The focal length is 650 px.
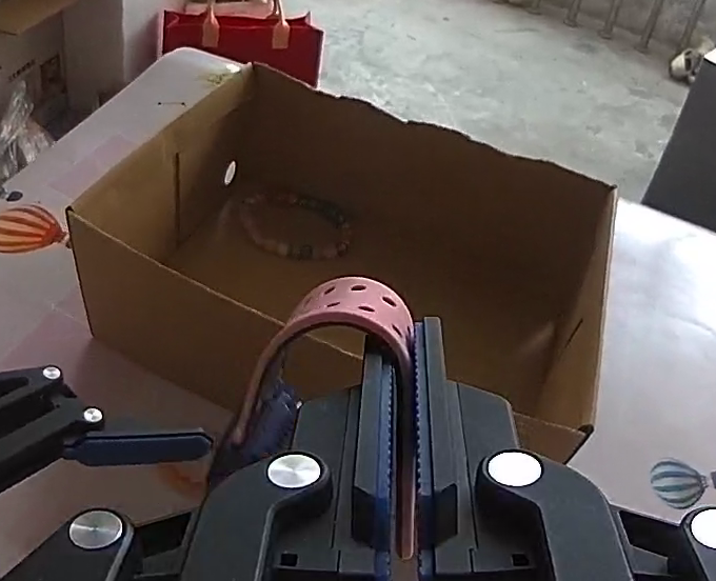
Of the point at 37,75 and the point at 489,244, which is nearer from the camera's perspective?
the point at 489,244

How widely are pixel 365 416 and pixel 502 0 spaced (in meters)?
2.505

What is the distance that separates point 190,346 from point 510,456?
0.966ft

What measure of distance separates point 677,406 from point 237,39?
1180 mm

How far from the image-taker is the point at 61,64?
1.286m

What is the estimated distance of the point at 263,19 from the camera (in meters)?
1.301

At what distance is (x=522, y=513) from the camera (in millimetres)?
75

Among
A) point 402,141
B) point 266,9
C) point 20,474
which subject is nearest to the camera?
point 20,474

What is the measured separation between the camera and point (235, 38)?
4.265 ft

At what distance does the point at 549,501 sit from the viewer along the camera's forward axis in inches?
2.86

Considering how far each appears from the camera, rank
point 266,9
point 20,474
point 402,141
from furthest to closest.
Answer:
point 266,9 → point 402,141 → point 20,474

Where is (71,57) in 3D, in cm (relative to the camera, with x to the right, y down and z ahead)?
(-65.4, -49.5, 127.9)

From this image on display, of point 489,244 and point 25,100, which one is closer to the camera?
point 489,244

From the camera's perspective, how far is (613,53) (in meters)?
2.090

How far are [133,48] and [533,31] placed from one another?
1451 mm

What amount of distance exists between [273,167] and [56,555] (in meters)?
0.480

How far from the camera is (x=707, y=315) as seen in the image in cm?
50.6

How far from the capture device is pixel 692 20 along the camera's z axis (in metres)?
2.046

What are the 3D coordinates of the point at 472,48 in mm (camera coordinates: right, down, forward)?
(357, -757, 1913)

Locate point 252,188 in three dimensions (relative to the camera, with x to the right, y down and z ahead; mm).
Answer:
(-89, -83, 532)

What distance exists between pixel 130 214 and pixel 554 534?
378mm

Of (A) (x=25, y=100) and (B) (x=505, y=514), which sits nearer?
(B) (x=505, y=514)

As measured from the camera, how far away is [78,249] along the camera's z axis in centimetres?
34.0
